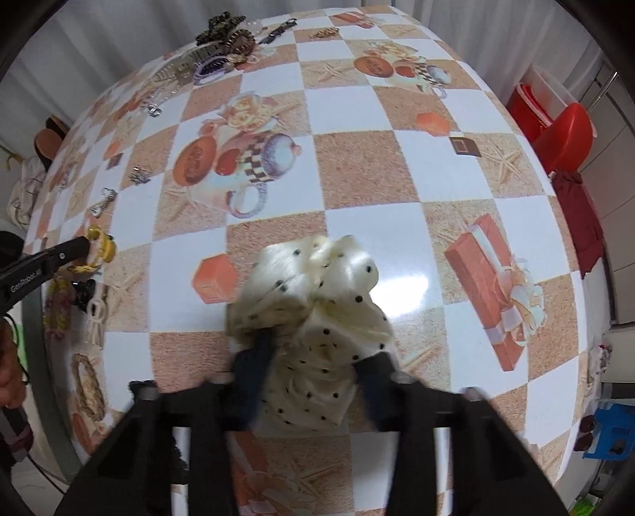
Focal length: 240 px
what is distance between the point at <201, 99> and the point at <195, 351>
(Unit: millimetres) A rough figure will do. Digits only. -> 247
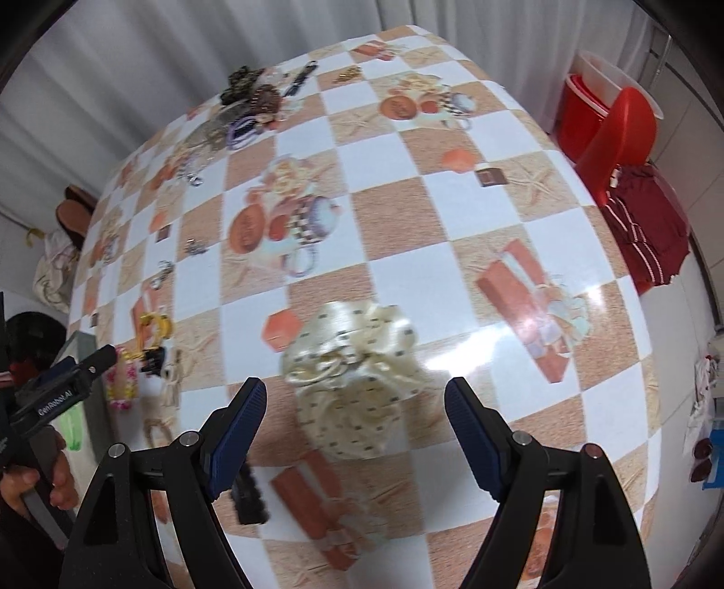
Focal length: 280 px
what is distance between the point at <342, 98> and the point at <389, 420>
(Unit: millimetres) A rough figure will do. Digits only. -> 339
